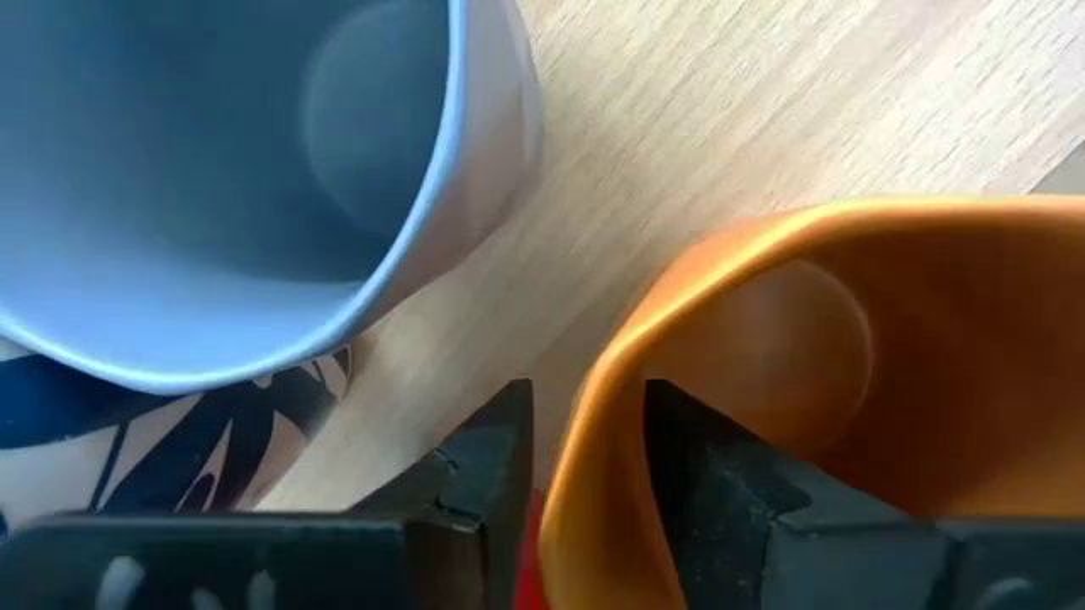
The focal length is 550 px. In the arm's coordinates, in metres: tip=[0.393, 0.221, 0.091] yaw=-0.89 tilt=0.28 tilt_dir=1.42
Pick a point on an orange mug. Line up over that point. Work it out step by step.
Orange mug: at (868, 322)
Where the gripper would land: (615, 350)
Error right in the image ≈ 0.066 m
Error up in the image ≈ 0.011 m
Image right, in the arm's axes = (cos(yaw), sin(yaw)) = (cos(-0.89), sin(-0.89)) = (0.629, -0.777)
Image up, in the arm's axes = (-sin(yaw), cos(yaw)) = (0.777, 0.629)
Move = error right · image right + error up · image up = 0.066 · (0.629, -0.777) + 0.011 · (0.777, 0.629) = (0.050, -0.044) m
New position = tip + move = (0.393, 0.221) + (0.050, -0.044) = (0.443, 0.177) m
Distance to move = √(0.050² + (-0.044)²) = 0.067 m
Lined up before the move (within 0.02 m)? 0.067 ≥ 0.02, so no
